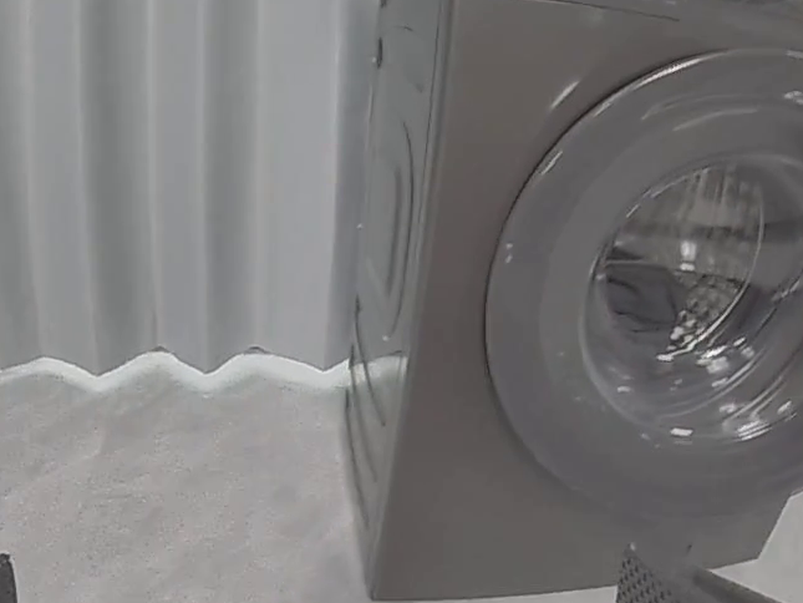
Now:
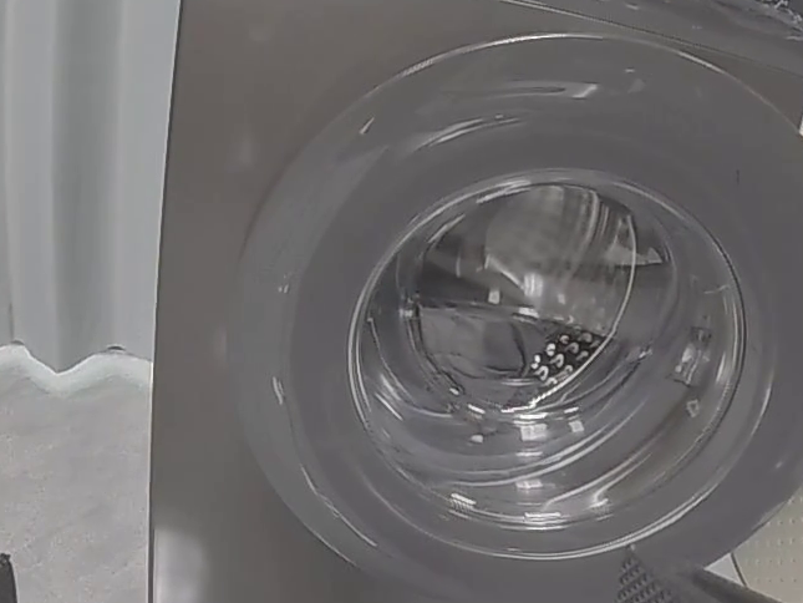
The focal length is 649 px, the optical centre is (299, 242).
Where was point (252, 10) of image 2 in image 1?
[507, 39]
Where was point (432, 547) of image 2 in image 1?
[640, 470]
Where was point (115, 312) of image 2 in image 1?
[255, 314]
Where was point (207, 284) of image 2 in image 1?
[463, 265]
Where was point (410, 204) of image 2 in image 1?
[632, 188]
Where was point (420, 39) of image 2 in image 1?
[627, 57]
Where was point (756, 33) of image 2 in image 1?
out of view
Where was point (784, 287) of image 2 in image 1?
out of view
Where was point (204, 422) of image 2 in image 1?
[451, 384]
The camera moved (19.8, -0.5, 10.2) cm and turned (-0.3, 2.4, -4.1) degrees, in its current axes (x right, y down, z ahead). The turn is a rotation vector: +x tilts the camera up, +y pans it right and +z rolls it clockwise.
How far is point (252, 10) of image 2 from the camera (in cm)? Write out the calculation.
Same point in image 1: (507, 39)
Lens distortion: too large to triangulate
Estimated depth ≈ 43.3 cm
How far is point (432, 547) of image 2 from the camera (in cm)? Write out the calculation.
Same point in image 1: (640, 470)
Lens distortion: too large to triangulate
Estimated depth ≈ 52.5 cm
